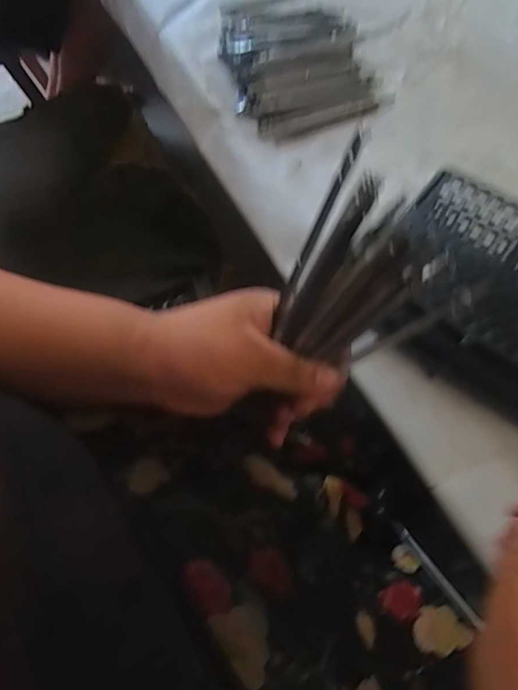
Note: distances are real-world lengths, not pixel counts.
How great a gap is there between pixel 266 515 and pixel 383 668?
5.05 inches

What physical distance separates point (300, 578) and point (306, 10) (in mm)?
652

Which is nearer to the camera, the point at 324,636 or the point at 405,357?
the point at 324,636

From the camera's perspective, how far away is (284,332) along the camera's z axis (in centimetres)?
25.3

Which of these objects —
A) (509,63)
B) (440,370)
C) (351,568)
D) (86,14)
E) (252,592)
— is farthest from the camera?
(86,14)

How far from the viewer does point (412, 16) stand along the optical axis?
57.9 centimetres

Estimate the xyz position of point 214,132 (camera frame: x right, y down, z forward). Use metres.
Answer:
(-0.051, -0.249, 0.518)

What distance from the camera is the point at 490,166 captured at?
0.45 m

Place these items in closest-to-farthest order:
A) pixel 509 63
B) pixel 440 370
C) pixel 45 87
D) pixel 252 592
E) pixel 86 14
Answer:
pixel 252 592, pixel 440 370, pixel 509 63, pixel 86 14, pixel 45 87

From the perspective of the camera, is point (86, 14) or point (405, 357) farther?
point (86, 14)

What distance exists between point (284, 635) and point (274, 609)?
1.3cm

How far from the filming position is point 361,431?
0.40 meters

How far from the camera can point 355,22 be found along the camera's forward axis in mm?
547

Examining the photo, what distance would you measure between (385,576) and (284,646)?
0.511ft

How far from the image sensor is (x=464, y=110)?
503 millimetres

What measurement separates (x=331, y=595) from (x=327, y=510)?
6.4cm

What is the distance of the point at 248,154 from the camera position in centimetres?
48.3

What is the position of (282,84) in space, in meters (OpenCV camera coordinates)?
(0.027, -0.298, 0.506)

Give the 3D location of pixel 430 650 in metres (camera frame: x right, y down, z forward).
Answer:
(0.126, 0.226, 0.325)

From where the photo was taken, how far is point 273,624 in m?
0.24

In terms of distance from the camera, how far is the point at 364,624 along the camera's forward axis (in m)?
0.29

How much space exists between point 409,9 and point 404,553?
66.0 centimetres

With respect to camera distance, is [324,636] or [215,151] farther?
[215,151]
